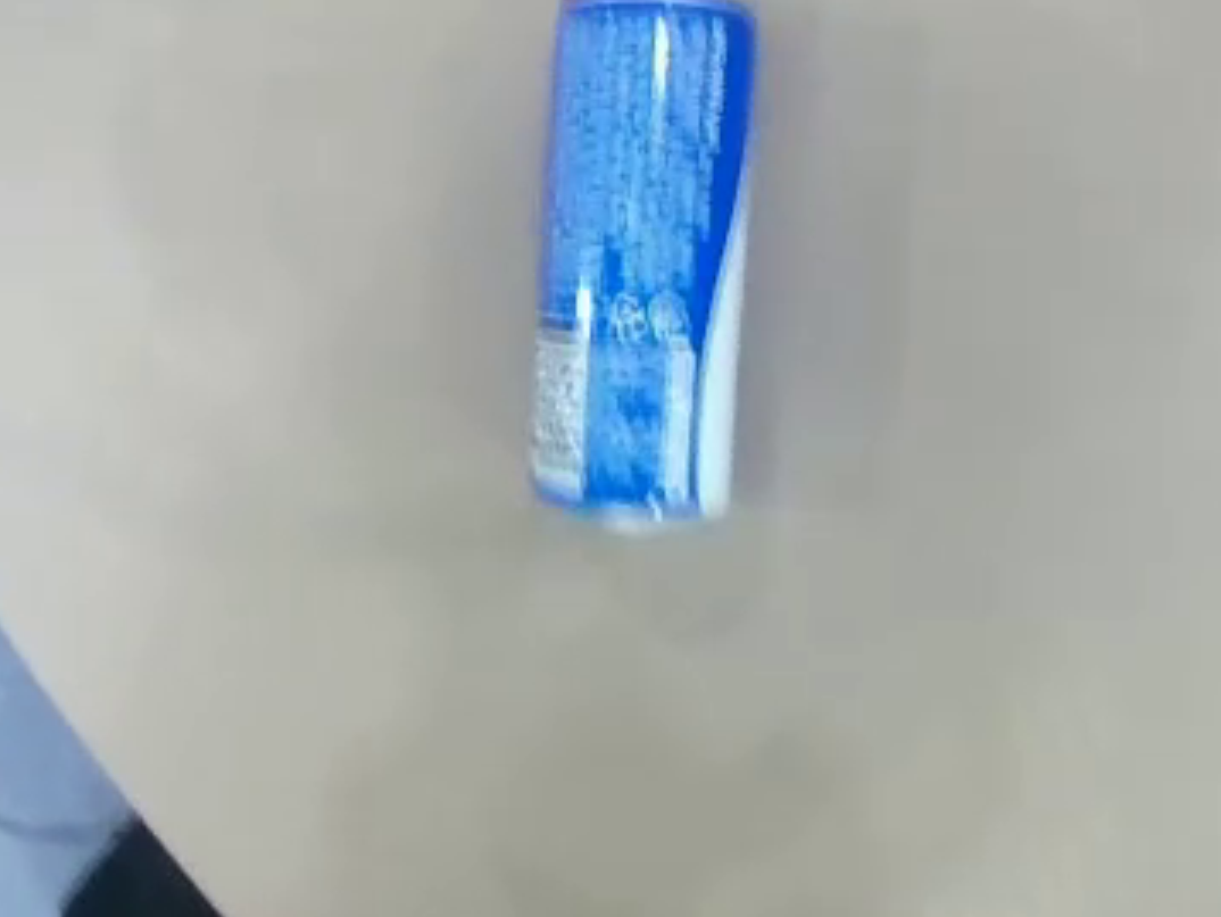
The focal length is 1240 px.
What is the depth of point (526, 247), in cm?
34.2
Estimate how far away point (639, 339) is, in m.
0.296
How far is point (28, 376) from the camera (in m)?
0.395
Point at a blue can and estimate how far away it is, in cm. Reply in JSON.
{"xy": [646, 257], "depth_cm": 29.0}
